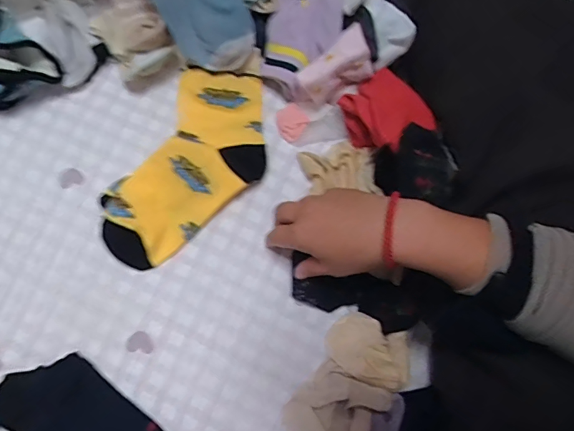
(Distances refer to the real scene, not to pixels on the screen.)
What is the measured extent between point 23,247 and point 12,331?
83 millimetres

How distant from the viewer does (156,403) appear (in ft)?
1.44

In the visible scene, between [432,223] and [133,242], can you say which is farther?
[133,242]

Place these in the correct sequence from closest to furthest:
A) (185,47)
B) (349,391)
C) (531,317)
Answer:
(531,317) < (349,391) < (185,47)

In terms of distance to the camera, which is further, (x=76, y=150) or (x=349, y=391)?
(x=76, y=150)

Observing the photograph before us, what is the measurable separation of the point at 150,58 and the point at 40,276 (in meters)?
0.25

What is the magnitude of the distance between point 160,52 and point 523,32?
393 millimetres

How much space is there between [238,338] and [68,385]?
16.3 centimetres

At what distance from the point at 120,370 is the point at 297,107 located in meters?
0.32

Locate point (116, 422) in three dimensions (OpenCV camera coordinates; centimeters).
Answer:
(-16.1, 19.6, 43.3)

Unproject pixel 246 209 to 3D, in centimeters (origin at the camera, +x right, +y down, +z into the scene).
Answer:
(-4.2, -0.6, 47.7)

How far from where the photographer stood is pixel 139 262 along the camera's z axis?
45.6 centimetres

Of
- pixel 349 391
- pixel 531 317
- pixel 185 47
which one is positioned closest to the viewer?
pixel 531 317

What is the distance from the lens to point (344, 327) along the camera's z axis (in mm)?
448

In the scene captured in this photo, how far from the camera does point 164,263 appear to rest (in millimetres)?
464

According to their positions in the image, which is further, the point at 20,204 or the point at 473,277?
the point at 20,204

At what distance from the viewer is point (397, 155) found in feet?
1.41

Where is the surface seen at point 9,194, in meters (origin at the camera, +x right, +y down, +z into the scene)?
(-0.289, -0.022, 0.481)

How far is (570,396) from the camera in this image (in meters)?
0.36

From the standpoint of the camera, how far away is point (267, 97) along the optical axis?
50.5 centimetres

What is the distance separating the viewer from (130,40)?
47.4cm

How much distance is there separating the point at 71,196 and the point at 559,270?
456 millimetres

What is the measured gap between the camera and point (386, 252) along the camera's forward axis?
0.35 m
